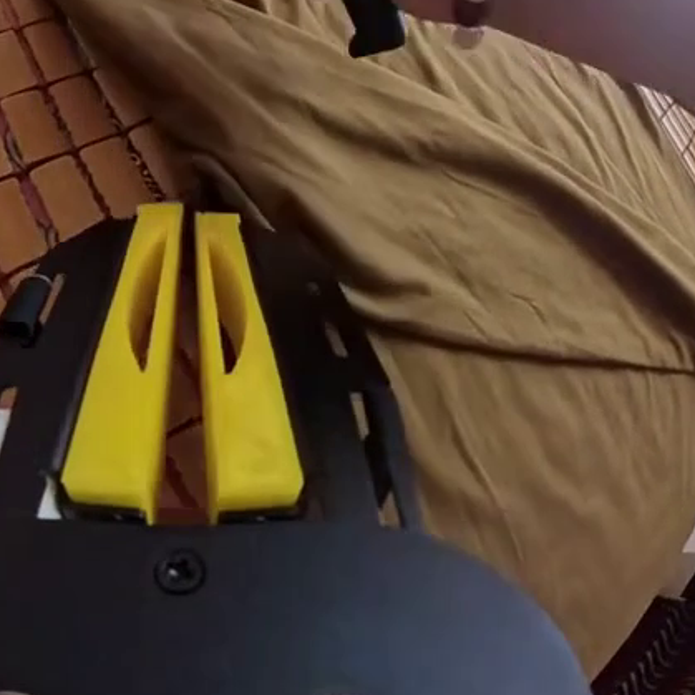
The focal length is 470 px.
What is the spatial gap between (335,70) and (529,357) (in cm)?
16.3

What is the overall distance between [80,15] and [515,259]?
23.6 centimetres

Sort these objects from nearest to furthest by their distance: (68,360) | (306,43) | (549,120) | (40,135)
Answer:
1. (68,360)
2. (40,135)
3. (306,43)
4. (549,120)

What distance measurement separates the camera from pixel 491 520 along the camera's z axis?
20.2cm

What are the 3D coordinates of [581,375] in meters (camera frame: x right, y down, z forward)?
(0.120, 0.020, 0.237)

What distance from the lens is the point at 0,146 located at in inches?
5.13

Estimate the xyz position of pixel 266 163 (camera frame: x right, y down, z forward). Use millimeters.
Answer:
(-31, -72, 174)

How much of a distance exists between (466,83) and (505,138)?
0.040m

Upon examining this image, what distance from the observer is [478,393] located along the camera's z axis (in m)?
0.204

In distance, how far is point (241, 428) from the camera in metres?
0.074

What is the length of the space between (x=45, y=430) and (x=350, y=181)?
16.1 centimetres

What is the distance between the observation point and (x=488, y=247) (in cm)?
21.7

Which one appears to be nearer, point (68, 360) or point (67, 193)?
point (68, 360)

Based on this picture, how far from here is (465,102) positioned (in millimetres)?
234

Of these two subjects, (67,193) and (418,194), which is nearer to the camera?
(67,193)

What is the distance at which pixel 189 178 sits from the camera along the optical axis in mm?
165

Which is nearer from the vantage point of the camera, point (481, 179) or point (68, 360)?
point (68, 360)

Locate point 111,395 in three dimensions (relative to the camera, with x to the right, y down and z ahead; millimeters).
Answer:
(-37, 10, 71)

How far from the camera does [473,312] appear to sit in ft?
0.676

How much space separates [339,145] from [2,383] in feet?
0.553

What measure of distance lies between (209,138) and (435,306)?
11.5cm

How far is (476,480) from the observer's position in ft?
0.656

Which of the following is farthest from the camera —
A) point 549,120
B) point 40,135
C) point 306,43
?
point 549,120
